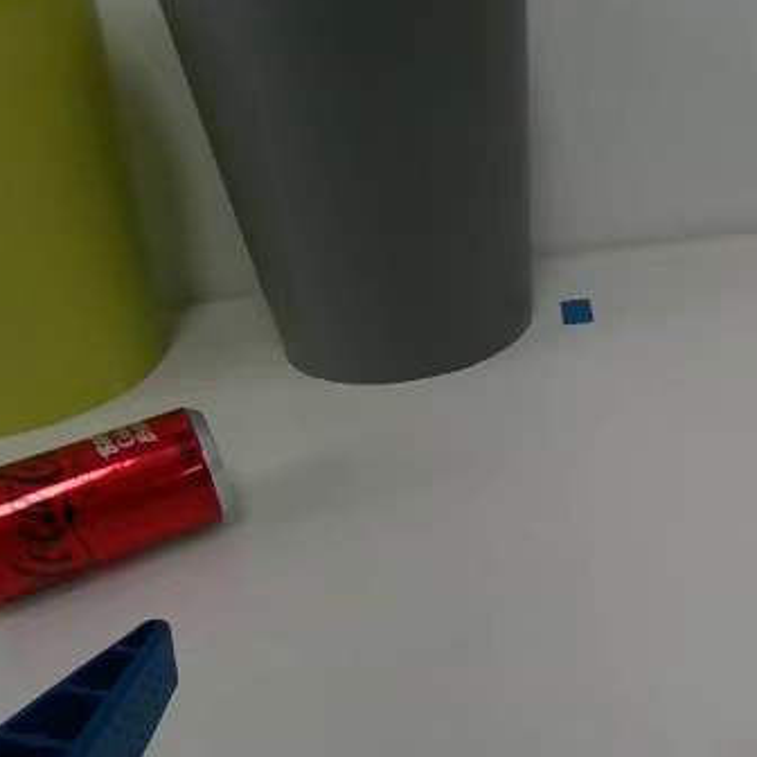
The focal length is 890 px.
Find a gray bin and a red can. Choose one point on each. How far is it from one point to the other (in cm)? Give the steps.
Gray bin: at (370, 136), depth: about 42.4 cm
Red can: at (14, 530), depth: about 33.7 cm
Offset in the image plane: about 21.4 cm
Depth offset = 42.4 - 33.7 = 8.7 cm
Distance = sqrt(offset in the image plane^2 + depth offset^2) = sqrt(21.4^2 + 8.7^2) = 23.1 cm
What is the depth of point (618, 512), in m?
0.37
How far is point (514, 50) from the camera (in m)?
0.46
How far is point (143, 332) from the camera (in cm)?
53.9
